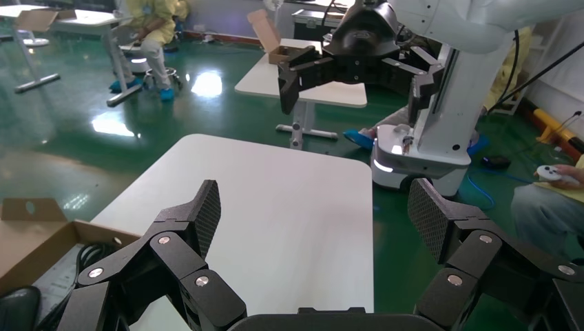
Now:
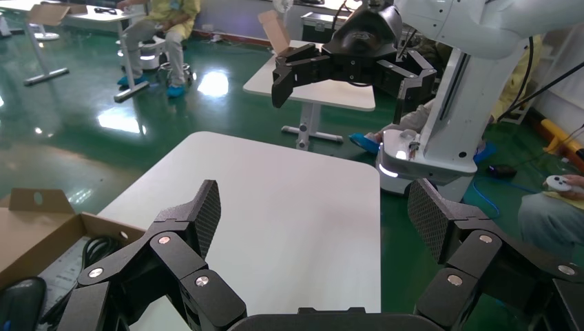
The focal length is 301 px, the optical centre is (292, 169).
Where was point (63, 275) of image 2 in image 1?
[58, 283]
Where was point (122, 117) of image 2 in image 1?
[115, 121]
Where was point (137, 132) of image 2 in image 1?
[131, 135]
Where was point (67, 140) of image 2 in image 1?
[61, 146]
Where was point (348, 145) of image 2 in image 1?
[342, 142]
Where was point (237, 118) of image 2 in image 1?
[231, 119]
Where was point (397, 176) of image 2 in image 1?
[392, 171]
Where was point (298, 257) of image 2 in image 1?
[291, 256]
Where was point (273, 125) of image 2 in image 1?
[267, 125]
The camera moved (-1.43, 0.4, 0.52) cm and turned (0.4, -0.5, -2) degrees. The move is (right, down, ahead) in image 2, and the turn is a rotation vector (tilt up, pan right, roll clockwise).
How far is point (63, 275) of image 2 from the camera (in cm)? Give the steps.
In image 1: (58, 283)
Lens distortion: small
With the camera's turn undone = (58, 283) rotated by (-0.4, 0.5, 2) degrees = (58, 276)
Parallax in x = 58 - 63 = -5 px, too small to triangulate
Estimated depth ≈ 50.2 cm
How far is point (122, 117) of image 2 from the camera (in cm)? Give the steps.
In image 1: (115, 121)
Lens distortion: small
With the camera's turn undone = (115, 121) rotated by (-0.4, 0.5, 2) degrees = (120, 117)
Parallax in x = 120 - 122 = -2 px, too small to triangulate
Estimated depth ≈ 259.6 cm
